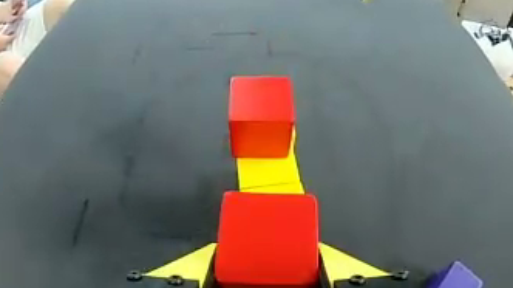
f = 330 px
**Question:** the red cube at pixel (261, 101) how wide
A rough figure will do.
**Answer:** about 30 mm

